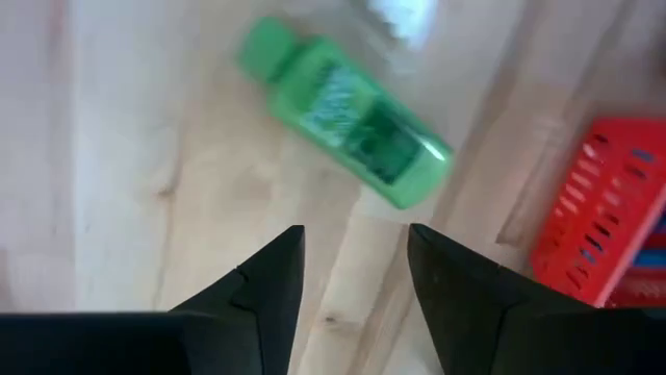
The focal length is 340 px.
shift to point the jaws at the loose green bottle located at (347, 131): left 0.5 cm, up 2.9 cm
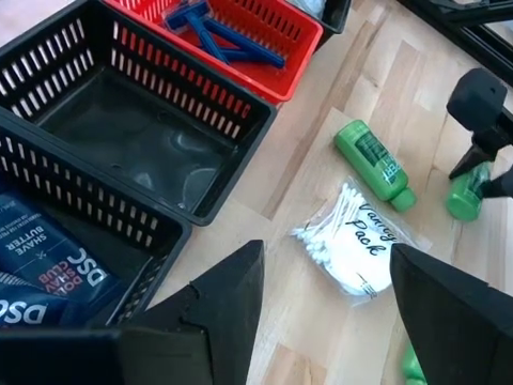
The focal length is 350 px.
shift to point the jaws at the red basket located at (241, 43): left 6.3 cm, up 8.0 cm
